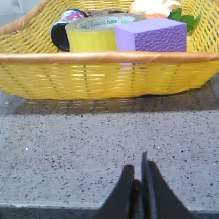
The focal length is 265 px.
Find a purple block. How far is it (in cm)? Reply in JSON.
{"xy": [150, 36], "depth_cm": 26.4}
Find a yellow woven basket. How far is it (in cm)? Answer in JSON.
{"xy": [105, 76], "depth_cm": 26.3}
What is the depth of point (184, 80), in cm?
27.4
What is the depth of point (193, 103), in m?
0.283
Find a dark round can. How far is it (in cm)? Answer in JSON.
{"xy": [60, 36], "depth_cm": 41.1}
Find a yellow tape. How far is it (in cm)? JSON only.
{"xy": [94, 35], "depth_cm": 32.2}
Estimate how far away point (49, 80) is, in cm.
27.0
